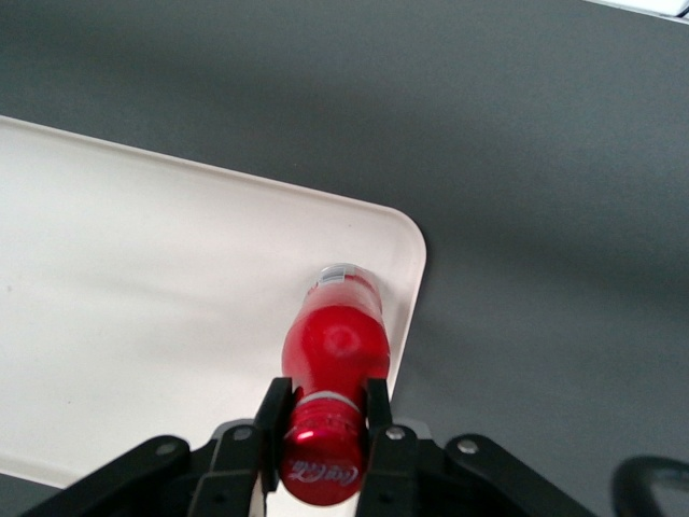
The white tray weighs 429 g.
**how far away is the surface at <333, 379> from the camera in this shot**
145 mm

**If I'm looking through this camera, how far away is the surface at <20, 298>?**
319 mm

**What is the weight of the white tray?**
429 g

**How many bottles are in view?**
One

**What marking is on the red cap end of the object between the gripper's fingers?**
It has pale, curly script lettering on it.

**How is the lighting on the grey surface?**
It is dim and uneven, with soft darker shadows across the surface.

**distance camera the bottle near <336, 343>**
161 mm

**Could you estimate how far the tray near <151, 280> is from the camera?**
316 mm

